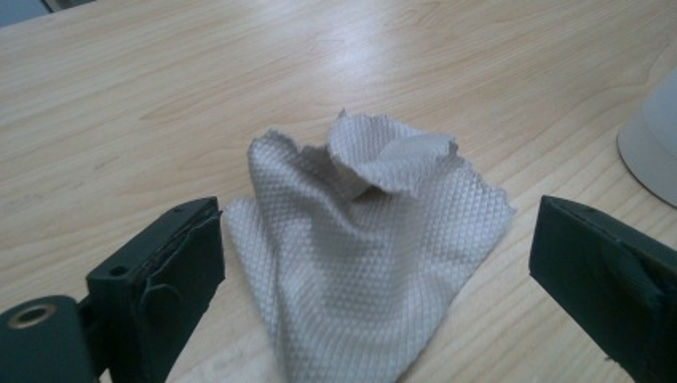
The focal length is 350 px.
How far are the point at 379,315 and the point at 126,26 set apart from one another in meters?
0.306

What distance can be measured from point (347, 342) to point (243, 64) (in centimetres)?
20.6

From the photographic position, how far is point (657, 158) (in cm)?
17.6

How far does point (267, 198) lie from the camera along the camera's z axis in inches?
6.40

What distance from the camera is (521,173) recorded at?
0.193 meters

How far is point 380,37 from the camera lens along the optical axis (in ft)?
0.883

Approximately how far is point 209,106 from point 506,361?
0.218m

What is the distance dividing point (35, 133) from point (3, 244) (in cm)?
8.2

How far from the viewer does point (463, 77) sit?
0.240 meters

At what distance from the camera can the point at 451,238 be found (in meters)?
0.167

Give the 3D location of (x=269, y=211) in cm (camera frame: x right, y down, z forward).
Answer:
(-3.3, 0.9, 16.3)

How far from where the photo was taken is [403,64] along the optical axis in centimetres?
25.0

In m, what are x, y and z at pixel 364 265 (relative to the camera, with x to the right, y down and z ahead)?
(0.011, 0.031, 0.146)

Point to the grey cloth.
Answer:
[363, 257]

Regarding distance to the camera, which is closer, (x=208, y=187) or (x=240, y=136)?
(x=208, y=187)

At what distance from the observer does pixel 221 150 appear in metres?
0.207

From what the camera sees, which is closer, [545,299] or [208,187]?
[545,299]
